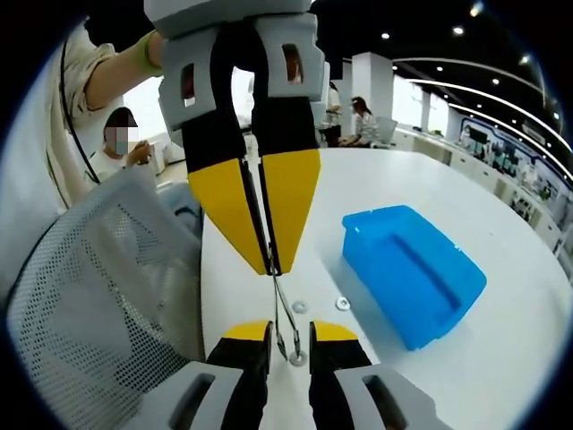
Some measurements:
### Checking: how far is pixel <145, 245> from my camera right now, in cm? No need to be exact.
18 centimetres

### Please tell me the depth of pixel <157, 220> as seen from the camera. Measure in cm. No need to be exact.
20 centimetres

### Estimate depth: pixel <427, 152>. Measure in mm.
2328 millimetres

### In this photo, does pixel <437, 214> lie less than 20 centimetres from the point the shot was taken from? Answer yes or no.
No

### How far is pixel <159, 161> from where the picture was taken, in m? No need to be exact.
3.15 metres

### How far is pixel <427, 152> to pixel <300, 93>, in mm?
3458 millimetres

